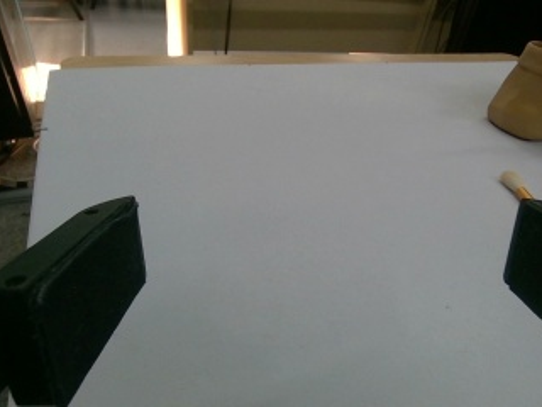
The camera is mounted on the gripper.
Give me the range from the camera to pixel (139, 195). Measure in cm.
22.8cm.

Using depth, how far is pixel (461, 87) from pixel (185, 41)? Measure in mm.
1325mm.

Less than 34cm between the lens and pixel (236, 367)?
Yes.

